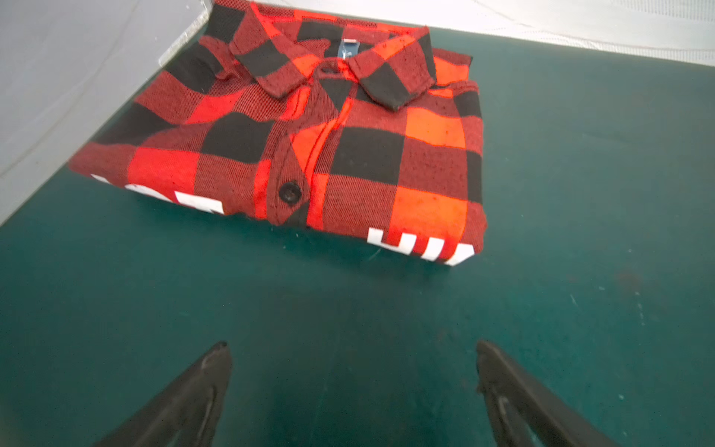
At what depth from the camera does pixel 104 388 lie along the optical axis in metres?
0.122

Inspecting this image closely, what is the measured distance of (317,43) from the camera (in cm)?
20.6

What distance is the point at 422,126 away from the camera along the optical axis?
15.9cm

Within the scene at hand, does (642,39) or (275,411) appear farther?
(642,39)

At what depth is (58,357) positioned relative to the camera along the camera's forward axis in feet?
0.418

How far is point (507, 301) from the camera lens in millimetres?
147

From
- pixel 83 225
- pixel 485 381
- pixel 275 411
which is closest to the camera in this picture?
pixel 485 381

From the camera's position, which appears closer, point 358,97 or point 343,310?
point 343,310

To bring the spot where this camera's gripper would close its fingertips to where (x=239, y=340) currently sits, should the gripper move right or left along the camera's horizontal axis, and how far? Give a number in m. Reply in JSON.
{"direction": "left", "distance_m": 0.061}

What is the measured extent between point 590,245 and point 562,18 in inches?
11.27

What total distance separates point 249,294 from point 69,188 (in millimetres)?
159

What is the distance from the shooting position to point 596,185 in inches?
7.64

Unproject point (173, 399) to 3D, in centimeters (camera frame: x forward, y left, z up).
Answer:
(6.9, 5.0, -4.6)

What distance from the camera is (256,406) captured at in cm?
11.9

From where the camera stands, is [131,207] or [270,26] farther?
[270,26]

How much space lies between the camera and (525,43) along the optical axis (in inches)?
11.91

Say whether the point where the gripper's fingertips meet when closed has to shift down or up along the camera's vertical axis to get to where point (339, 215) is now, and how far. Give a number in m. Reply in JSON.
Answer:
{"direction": "up", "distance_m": 0.052}

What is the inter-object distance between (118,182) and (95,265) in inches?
1.94

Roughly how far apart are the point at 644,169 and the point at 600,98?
0.291ft

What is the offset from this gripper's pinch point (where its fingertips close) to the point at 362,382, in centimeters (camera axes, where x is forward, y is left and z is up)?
(3.1, -0.5, -2.6)

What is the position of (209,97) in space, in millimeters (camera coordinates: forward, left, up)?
(193, 112, 87)

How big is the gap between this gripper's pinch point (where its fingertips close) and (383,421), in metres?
0.047

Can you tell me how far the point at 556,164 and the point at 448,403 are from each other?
0.192 meters

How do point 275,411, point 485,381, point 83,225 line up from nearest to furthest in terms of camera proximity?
point 485,381
point 275,411
point 83,225

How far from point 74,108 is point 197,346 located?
23.6 centimetres

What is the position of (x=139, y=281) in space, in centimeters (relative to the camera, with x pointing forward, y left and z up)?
(14.7, 12.6, -3.4)

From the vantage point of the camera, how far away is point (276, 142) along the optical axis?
0.148 meters
